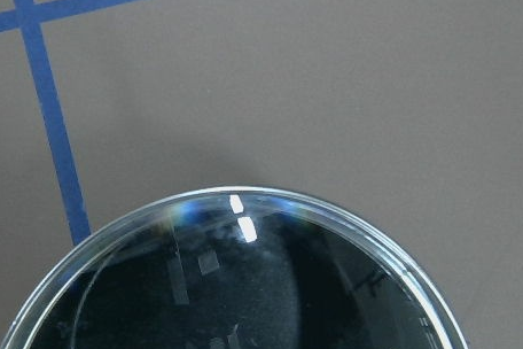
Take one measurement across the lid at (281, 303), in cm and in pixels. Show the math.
True span ≈ 16.8 cm
Edges: (26, 303), (443, 303)
Span in the image = 443 − 26 = 417 px
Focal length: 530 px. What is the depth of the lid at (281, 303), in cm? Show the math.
Distance = focal length × true span / span in the image = 530 × 16.8 / 417 = 21.4 cm
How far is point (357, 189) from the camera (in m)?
0.279
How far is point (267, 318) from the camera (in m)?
0.234
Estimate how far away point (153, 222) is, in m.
0.225
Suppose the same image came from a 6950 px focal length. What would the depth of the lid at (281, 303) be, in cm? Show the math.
Distance = focal length × true span / span in the image = 6950 × 16.8 / 417 = 280.0 cm
